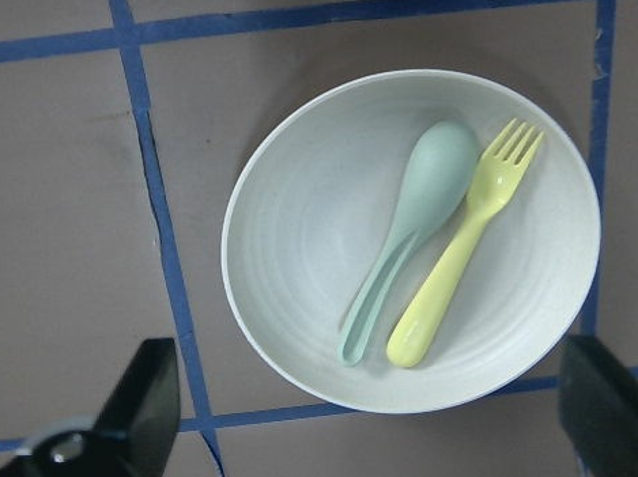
the fork at x=504, y=165 ahead of fingertips along the gripper's axis (mm) ... 182
end effector approach distance the spoon at x=442, y=159 (mm) ... 174
jaw alignment to the spoon at x=442, y=159 (mm) ... right: 46, up: 19
the fork at x=504, y=165 L-R distance from jaws (mm) ... right: 79
Wrist image vertical direction from the gripper's centerline for the fork at x=504, y=165 ... up
